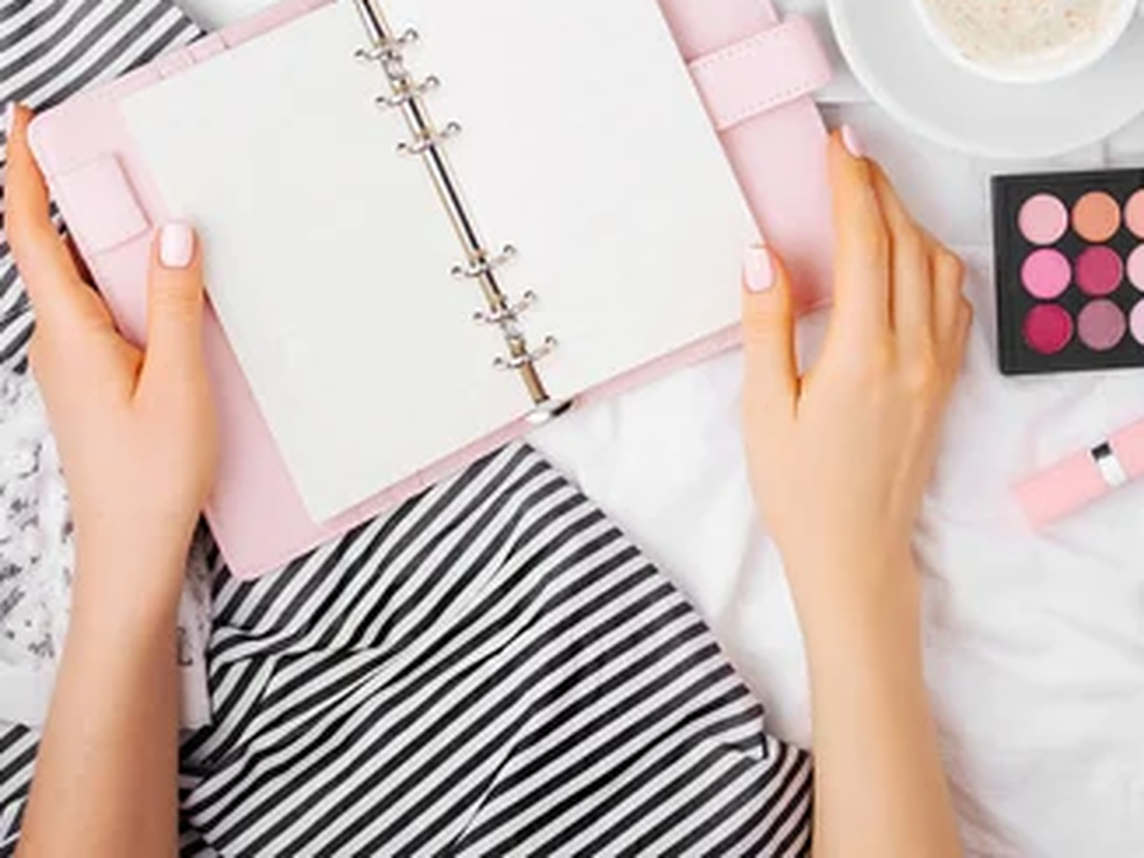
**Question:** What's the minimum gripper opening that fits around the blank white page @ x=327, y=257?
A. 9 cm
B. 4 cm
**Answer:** A

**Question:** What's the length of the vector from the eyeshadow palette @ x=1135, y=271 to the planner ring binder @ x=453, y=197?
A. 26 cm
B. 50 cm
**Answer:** A

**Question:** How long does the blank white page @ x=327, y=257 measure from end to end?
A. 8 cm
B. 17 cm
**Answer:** B

